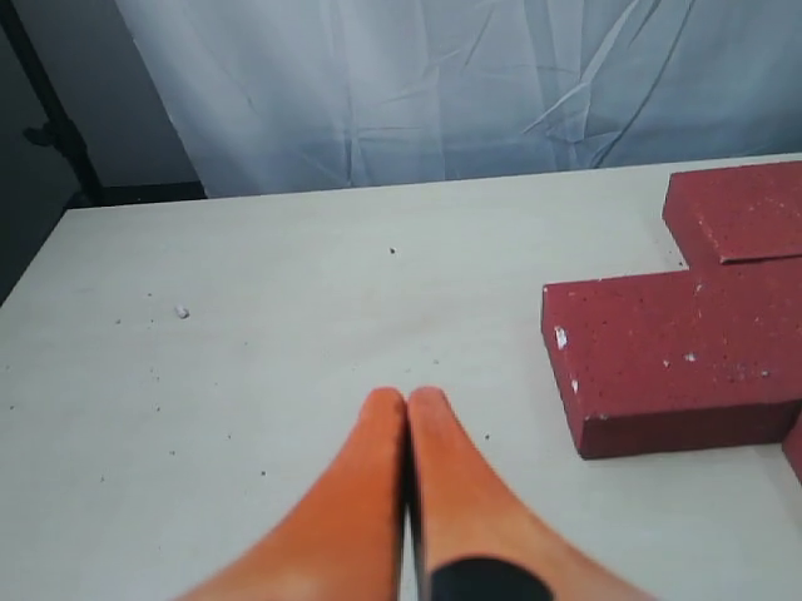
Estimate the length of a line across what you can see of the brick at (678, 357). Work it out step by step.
Physical size ≈ 12.5 cm
Edges: (669, 273), (688, 449)
Apparent size = √((688 - 669)² + (449 - 273)²) = 177 px
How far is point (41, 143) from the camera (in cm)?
70.4
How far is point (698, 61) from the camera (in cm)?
63.8
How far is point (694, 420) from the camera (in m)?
0.380
